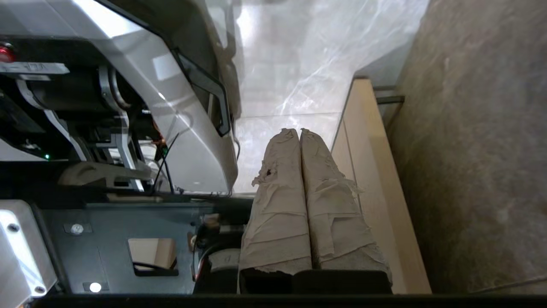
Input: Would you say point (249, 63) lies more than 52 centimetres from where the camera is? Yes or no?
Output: Yes.
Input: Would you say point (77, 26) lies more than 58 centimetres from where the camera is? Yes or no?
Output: No.
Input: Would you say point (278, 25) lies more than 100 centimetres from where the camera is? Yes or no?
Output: No.
